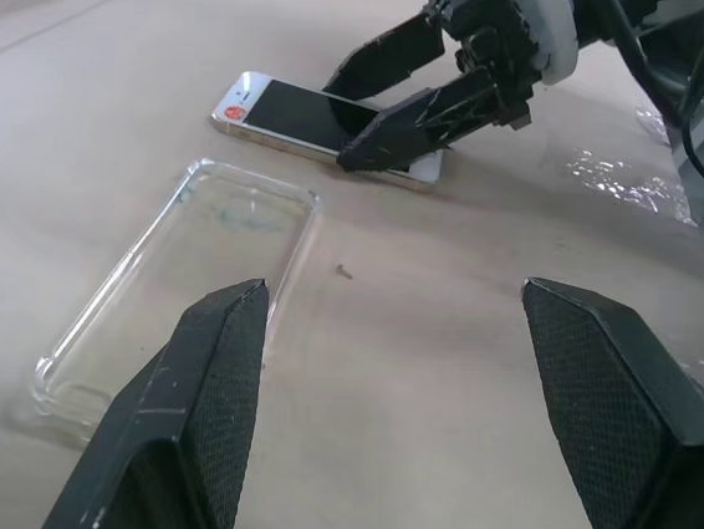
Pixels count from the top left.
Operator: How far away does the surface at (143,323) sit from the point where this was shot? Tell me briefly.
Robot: Along the camera's viewing axis, the surface at (143,323) is 0.157 m out.
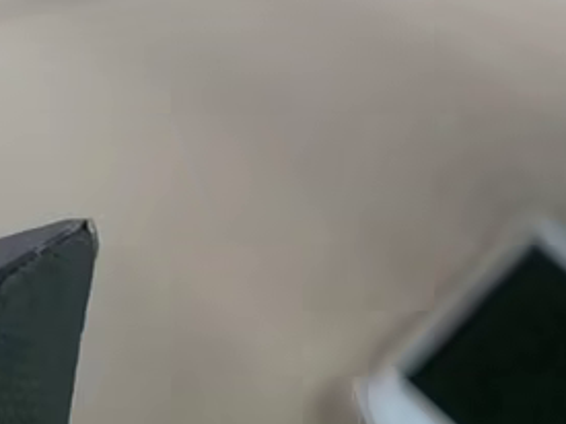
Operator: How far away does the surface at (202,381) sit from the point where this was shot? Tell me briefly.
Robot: Along the camera's viewing axis, the surface at (202,381) is 0.151 m out.
